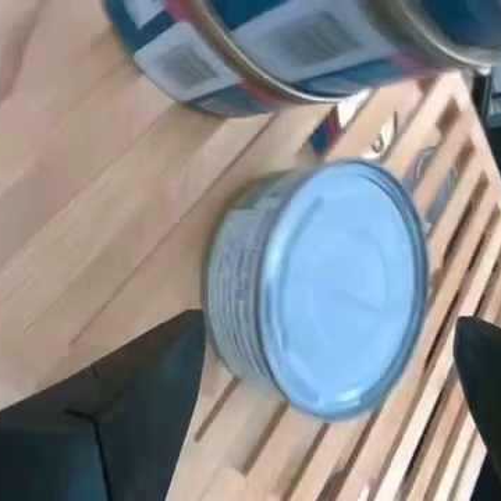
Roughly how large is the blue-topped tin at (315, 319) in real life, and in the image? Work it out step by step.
Physical size ≈ 7.6 cm
Opposite edges: (315, 167), (315, 415)
Size in the image = 415 - 167 = 248 px
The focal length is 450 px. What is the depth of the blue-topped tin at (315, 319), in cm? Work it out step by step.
Distance from the camera = focal length × physical size / size in the image = 450 × 7.6 / 248 = 13.8 cm
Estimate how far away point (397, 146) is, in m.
0.221
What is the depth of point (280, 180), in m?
0.146
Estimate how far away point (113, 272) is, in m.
0.128
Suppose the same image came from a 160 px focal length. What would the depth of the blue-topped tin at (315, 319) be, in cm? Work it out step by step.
Distance from the camera = focal length × physical size / size in the image = 160 × 7.6 / 248 = 4.9 cm
